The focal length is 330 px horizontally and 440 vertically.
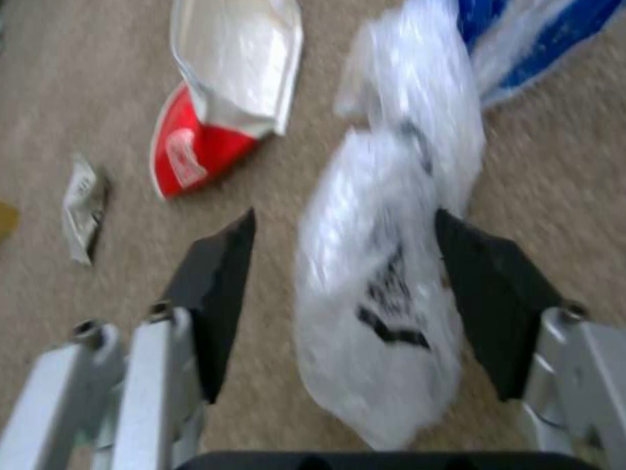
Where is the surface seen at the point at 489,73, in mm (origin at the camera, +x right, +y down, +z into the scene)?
(87, -60, 160)

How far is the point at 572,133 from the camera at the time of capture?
13.9 centimetres

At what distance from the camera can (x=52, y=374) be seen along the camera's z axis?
6.7cm

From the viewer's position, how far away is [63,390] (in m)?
0.065

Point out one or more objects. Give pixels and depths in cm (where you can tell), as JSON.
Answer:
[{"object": "crumpled white plastic bag", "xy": [387, 276]}, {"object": "blue-and-white wrapper", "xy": [522, 45], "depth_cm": 15.6}]

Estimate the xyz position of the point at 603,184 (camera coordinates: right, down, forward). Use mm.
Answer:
(116, -15, 127)

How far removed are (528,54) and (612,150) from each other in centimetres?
5.0

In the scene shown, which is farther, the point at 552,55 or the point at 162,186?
the point at 162,186

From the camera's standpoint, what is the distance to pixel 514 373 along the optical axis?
0.274 ft

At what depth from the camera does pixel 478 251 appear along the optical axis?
0.323 feet

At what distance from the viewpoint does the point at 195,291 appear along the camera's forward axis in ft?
0.279

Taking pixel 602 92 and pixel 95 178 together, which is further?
pixel 95 178

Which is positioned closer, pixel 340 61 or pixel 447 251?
pixel 447 251

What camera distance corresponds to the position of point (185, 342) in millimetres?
76

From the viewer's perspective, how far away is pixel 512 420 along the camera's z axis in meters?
0.121

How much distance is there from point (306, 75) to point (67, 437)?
212 millimetres

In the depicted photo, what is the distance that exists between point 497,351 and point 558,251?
6.4 centimetres

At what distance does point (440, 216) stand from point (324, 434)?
0.092 meters
